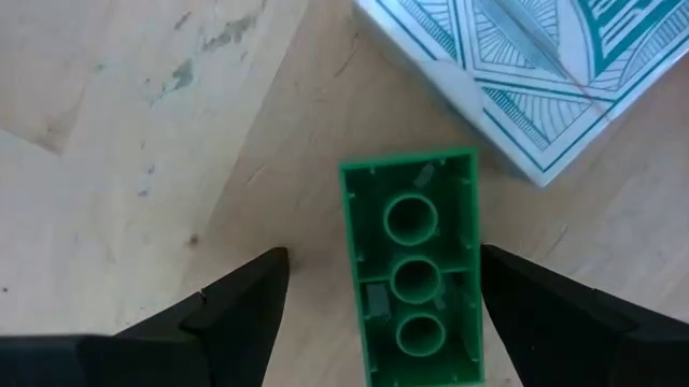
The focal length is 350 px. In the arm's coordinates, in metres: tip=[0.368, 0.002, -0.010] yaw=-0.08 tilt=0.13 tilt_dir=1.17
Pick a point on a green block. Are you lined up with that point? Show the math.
Green block: at (407, 192)
Going straight down, the gripper lands at: (379, 257)
Gap right in the picture: about 0.004 m
Gap up in the picture: about 0.025 m
Picture right, in the arm's axes = (cos(yaw), sin(yaw)) = (cos(-0.08), sin(-0.08)) = (0.997, -0.080)
Picture up, in the arm's axes = (-sin(yaw), cos(yaw)) = (0.080, 0.997)
Move = gap right * picture right + gap up * picture up = 0.004 * (0.997, -0.080) + 0.025 * (0.080, 0.997) = (0.006, 0.025) m
Target = tip + move = (0.368, 0.002) + (0.006, 0.025) = (0.374, 0.027) m
Length of the move = sqrt(0.006^2 + 0.025^2) = 0.026 m
Lined up (within 0.02 m)? 0.026 >= 0.02, so no
